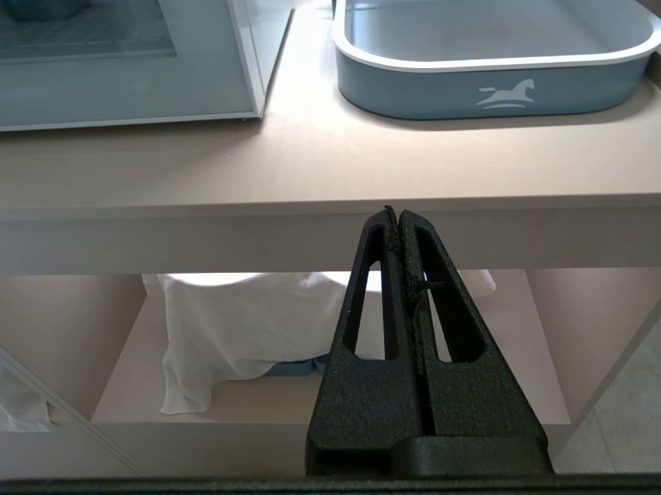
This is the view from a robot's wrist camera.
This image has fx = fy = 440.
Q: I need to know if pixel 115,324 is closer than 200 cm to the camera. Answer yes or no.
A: yes
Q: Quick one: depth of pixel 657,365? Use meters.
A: I'd estimate 1.154 m.
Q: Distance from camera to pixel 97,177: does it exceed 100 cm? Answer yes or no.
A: no
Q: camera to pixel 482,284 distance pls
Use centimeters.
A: It's 71.7 cm away.
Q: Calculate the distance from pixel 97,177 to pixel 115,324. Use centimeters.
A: Just about 52.5 cm.
